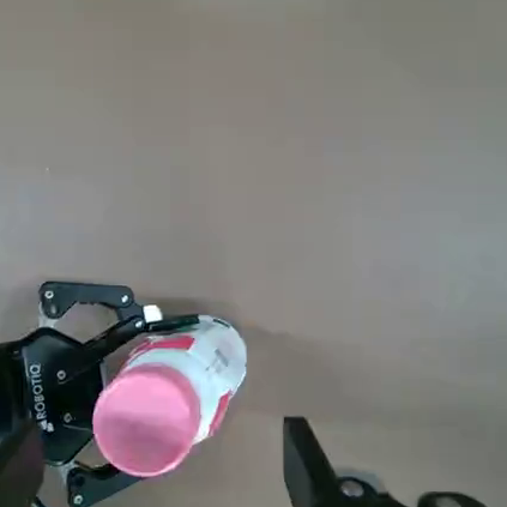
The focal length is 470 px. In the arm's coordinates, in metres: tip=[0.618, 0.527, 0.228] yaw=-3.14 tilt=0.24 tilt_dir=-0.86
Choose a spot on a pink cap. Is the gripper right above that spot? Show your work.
Pink cap: pixel (148, 410)
Spot straight below the gripper: (176, 412)
Gap right in the image ≈ -0.011 m
Gap up in the image ≈ 0.000 m
Image right, in the arm's axes = (cos(yaw), sin(yaw)) = (cos(-3.14), sin(-3.14)) = (-1.000, -0.002)
Image up, in the arm's axes = (-sin(yaw), cos(yaw)) = (0.002, -1.000)
Move = gap right × image right + gap up × image up = -0.011 × (-1.000, -0.002) + 0.000 × (0.002, -1.000) = (0.011, 0.000) m
New position = tip + move = (0.618, 0.527) + (0.011, 0.000) = (0.629, 0.527) m
Length of the move = √(0.011² + 0.000²) = 0.011 m
Lined up (within 0.02 m)? 0.011 < 0.02, so yes
